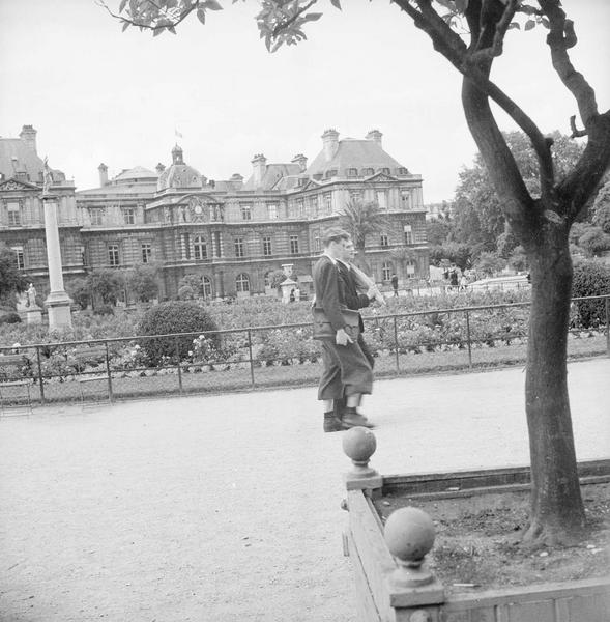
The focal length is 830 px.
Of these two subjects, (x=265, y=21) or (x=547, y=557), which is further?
(x=265, y=21)

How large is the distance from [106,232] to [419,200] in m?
42.0

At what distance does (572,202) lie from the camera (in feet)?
10.8

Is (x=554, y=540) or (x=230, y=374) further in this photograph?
(x=230, y=374)

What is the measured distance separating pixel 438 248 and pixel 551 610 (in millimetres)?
46000

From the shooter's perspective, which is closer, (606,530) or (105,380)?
(606,530)

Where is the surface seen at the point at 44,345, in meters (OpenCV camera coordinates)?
(-3.20, 0.43, 10.20)

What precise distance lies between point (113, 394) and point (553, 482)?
811 cm

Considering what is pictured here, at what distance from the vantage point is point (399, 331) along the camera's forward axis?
494 inches

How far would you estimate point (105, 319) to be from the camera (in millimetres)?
23531

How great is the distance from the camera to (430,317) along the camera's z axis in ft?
42.5

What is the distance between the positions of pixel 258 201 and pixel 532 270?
2393 centimetres

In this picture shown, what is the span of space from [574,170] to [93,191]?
5479cm

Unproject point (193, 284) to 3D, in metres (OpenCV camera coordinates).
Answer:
(-5.98, -1.41, 44.50)

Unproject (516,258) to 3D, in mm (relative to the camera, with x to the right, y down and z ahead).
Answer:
(6833, -1692, 26922)

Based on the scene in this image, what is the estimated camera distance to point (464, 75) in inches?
133

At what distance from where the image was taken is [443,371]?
10.8 meters

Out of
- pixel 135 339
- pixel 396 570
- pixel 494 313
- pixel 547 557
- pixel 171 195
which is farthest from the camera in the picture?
pixel 171 195

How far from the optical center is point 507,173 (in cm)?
330

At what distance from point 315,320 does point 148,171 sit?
172 feet

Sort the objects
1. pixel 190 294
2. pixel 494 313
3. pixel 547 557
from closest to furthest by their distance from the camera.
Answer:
pixel 547 557
pixel 494 313
pixel 190 294

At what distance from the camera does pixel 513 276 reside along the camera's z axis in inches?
1133

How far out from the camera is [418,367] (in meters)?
10.9
